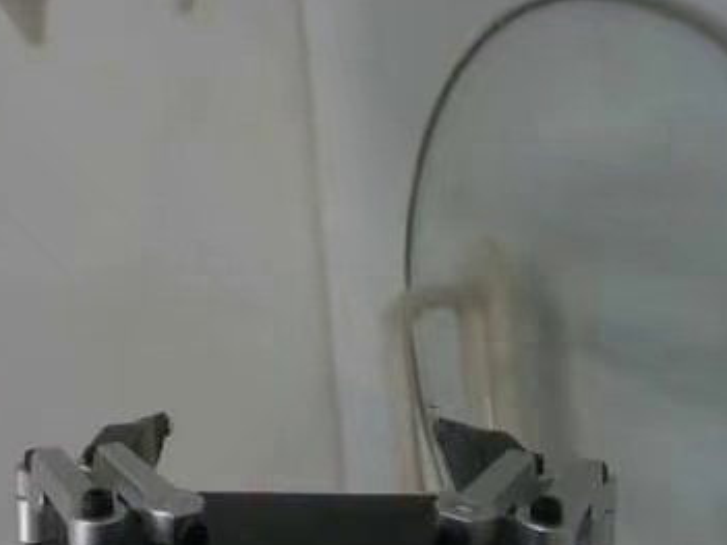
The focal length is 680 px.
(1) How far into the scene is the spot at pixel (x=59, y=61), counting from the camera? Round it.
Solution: 51 cm
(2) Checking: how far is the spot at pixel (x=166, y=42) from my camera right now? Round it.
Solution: 53 cm
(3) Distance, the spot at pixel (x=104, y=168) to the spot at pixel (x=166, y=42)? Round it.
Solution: 11 cm
